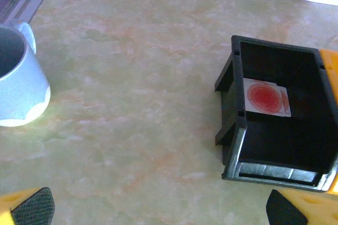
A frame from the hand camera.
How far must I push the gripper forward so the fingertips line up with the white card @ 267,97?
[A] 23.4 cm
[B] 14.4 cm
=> A
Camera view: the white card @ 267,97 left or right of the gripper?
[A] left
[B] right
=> B
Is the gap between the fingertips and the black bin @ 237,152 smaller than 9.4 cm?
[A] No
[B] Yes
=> A
